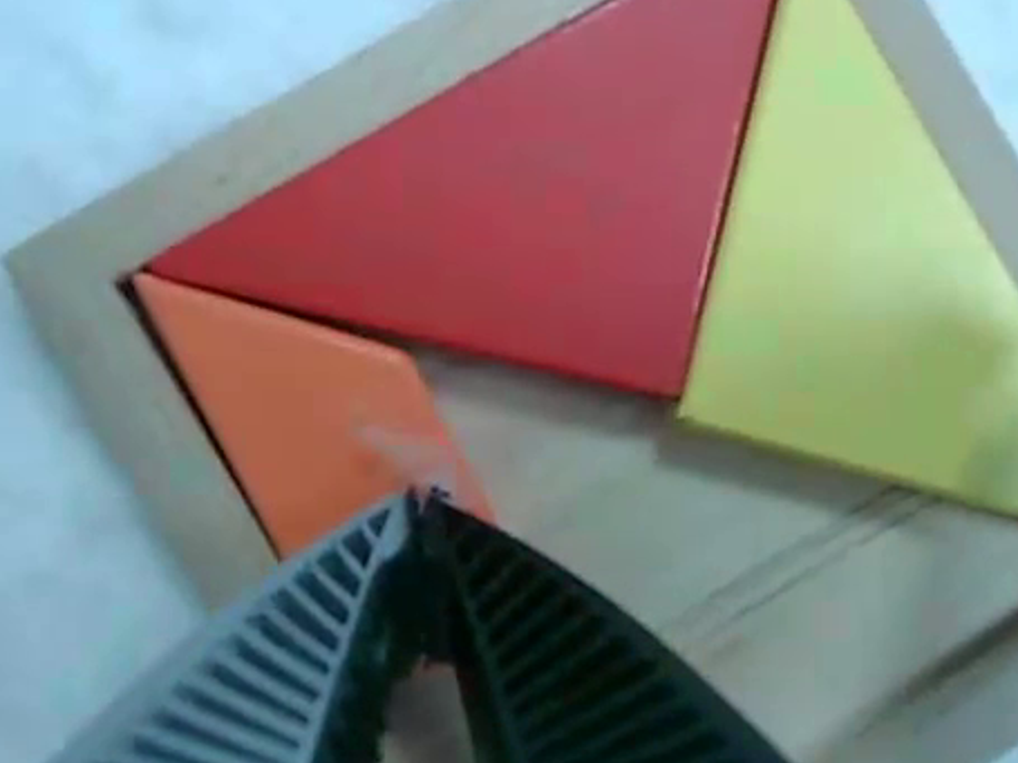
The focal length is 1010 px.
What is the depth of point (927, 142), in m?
0.137
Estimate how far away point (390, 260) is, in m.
0.131
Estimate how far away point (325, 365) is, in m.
0.131
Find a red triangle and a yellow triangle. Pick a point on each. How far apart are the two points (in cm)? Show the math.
Red triangle: pixel (529, 220), depth: about 13.3 cm
Yellow triangle: pixel (873, 341), depth: about 13.6 cm
Offset in the image plane: about 4.9 cm
Depth offset = 13.6 - 13.3 = 0.3 cm
Total distance = sqrt(offset in the image plane^2 + depth offset^2) = sqrt(4.9^2 + 0.3^2) = 4.9 cm
